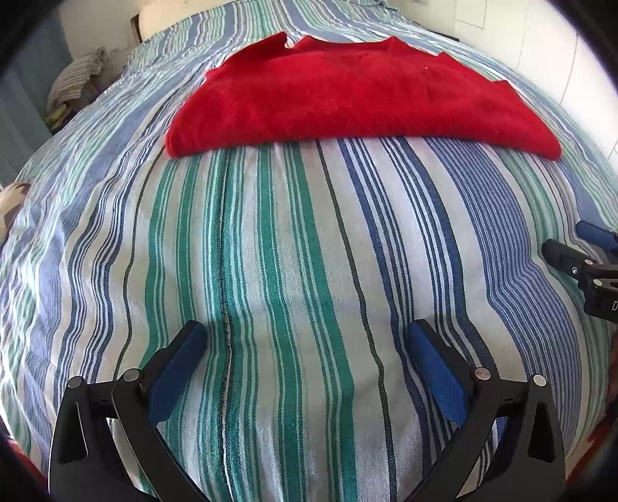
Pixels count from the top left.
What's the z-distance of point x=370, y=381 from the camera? Around 3.2 in.
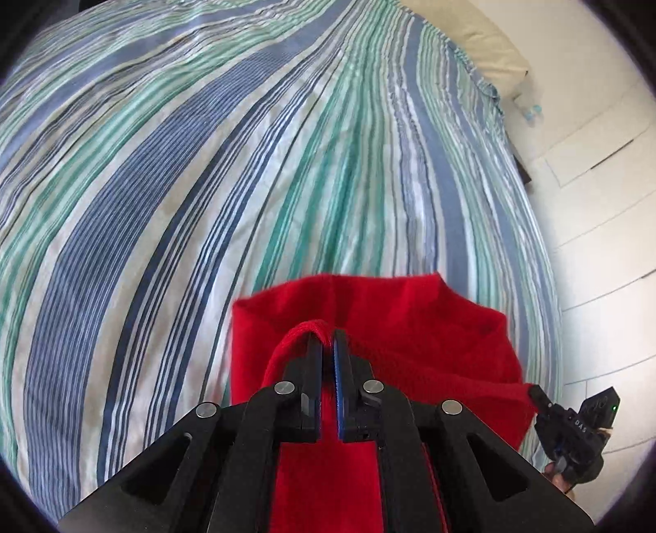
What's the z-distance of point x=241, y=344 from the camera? Around 5.3 in.
